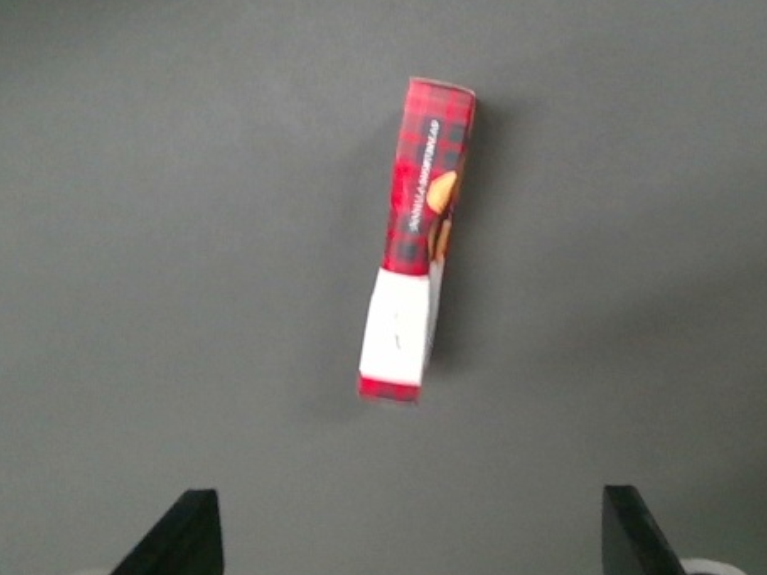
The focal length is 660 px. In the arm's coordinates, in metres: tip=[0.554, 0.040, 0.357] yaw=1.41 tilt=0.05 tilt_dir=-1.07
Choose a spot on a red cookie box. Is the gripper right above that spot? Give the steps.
Red cookie box: at (417, 238)
Going straight down, the gripper lands at: (453, 261)
Error right in the image ≈ -0.018 m
Error up in the image ≈ 0.031 m
Image right, in the arm's axes = (cos(yaw), sin(yaw)) = (cos(1.41), sin(1.41)) = (0.160, 0.987)
Image up, in the arm's axes = (-sin(yaw), cos(yaw)) = (-0.987, 0.160)
Move = error right × image right + error up × image up = -0.018 × (0.160, 0.987) + 0.031 × (-0.987, 0.160) = (-0.033, -0.013) m
Goal = tip + move = (0.554, 0.040) + (-0.033, -0.013) = (0.521, 0.027) m
Length of the move = √((-0.033)² + (-0.013)²) = 0.035 m
Lined up (within 0.02 m)? 0.035 ≥ 0.02, so no
